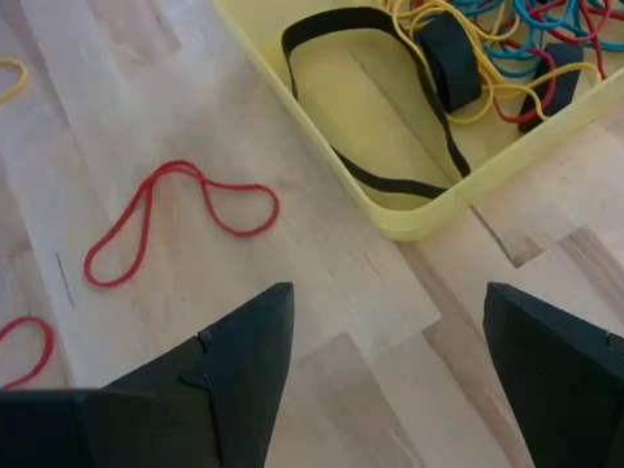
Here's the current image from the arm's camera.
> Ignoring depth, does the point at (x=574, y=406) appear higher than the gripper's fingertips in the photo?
no
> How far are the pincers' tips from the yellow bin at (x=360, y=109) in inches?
6.6 in
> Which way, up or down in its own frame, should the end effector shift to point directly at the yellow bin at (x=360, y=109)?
up
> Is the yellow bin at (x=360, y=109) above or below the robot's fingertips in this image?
above
